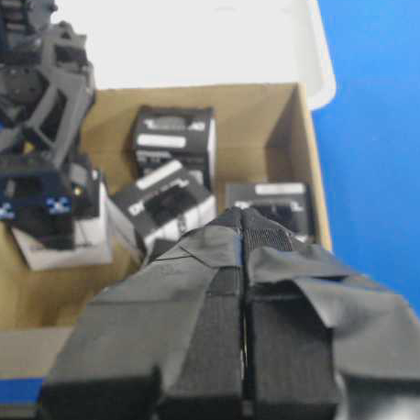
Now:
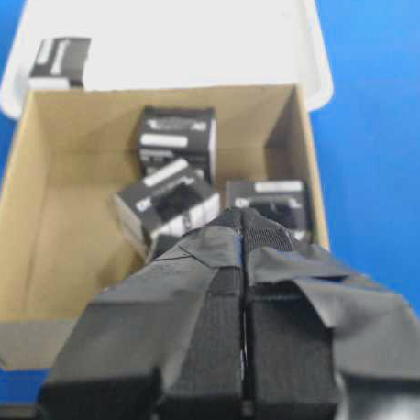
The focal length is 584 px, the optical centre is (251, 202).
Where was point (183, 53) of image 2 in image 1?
[181, 51]
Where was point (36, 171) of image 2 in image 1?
hidden
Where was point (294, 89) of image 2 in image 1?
[296, 88]
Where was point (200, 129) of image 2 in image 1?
[198, 129]
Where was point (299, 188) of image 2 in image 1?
[301, 190]
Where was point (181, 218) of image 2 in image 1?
[175, 222]
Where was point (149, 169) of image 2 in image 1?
[146, 170]
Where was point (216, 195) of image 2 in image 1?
[212, 198]
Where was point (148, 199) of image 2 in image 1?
[140, 203]
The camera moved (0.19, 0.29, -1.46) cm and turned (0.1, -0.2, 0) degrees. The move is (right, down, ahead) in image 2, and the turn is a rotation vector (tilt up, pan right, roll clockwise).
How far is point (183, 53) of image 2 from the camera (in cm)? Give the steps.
Match in image 1: (181, 51)
Lens distortion: small
Without the rotation = (181, 51) rotated by (-0.1, 0.2, 0) degrees = (183, 52)
Parallax in y = 52 - 53 = -1 px, too small to triangulate
Depth by eye ~ 61.5 cm
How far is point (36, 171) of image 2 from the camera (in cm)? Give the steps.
Match in image 1: hidden, so can't triangulate
Depth by eye ~ 46.5 cm
